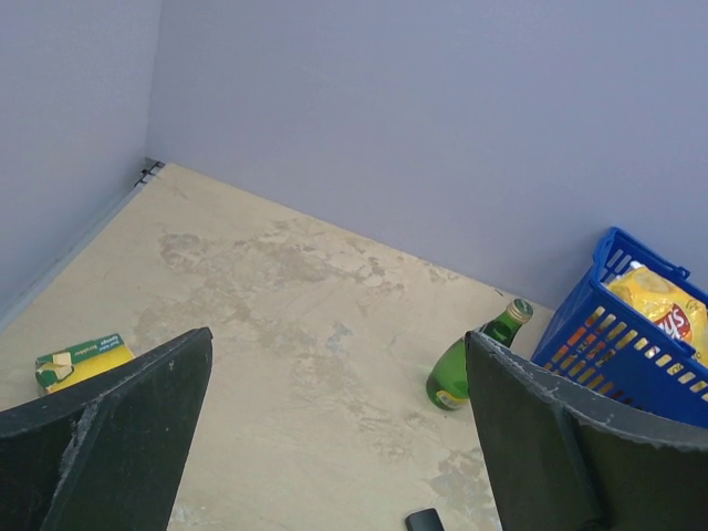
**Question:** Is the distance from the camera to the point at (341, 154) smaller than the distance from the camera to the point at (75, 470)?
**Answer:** nope

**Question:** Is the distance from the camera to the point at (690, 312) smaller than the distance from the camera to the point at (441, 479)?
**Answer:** nope

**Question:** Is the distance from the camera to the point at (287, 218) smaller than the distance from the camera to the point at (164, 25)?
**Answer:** nope

